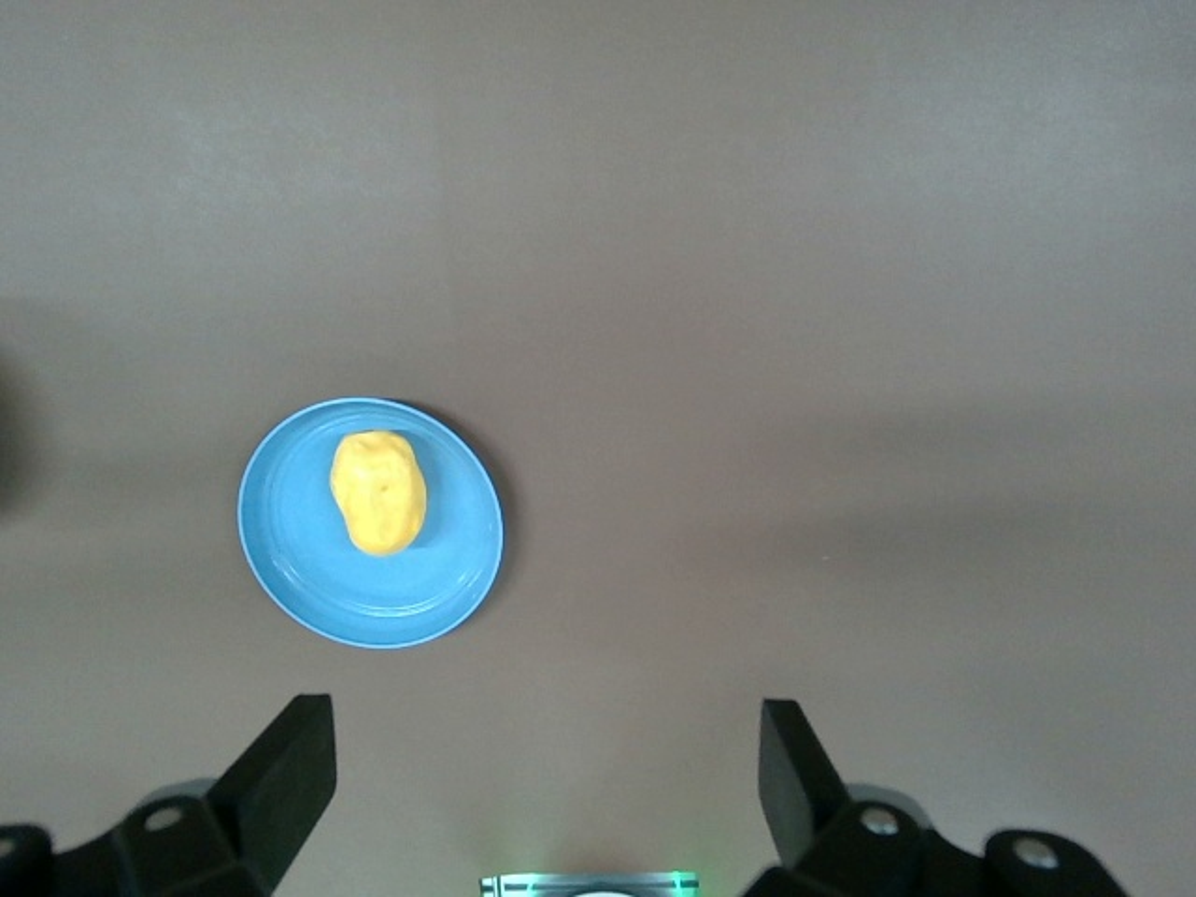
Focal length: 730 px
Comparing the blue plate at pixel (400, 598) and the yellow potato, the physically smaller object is the yellow potato.
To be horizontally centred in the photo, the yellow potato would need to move right.
